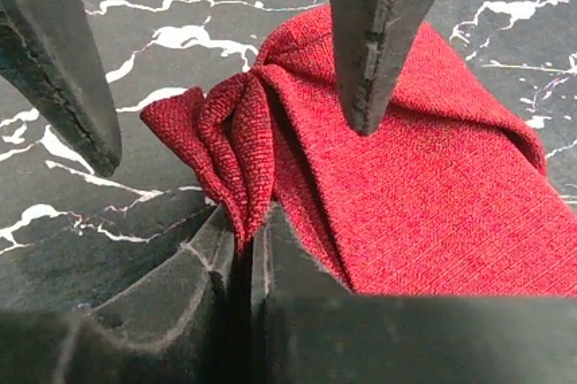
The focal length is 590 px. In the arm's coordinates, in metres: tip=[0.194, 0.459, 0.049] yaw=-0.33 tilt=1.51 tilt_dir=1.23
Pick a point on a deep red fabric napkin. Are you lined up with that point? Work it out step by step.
Deep red fabric napkin: pixel (428, 212)
Where the gripper would land if lowered vertically: (246, 214)
Offset right in the picture ≈ 0.065 m
Offset up in the picture ≈ 0.021 m
Picture right, in the arm's axes = (cos(yaw), sin(yaw)) = (cos(-0.33), sin(-0.33)) = (0.946, -0.324)
Picture up, in the arm's axes = (-sin(yaw), cos(yaw)) = (0.324, 0.946)
Move = offset right × picture right + offset up × picture up = 0.065 × (0.946, -0.324) + 0.021 × (0.324, 0.946) = (0.068, -0.001) m
Goal = tip + move = (0.194, 0.459) + (0.068, -0.001) = (0.262, 0.458) m
Length of the move = √(0.068² + (-0.001)²) = 0.068 m
Lined up (within 0.02 m)? 0.068 ≥ 0.02, so no
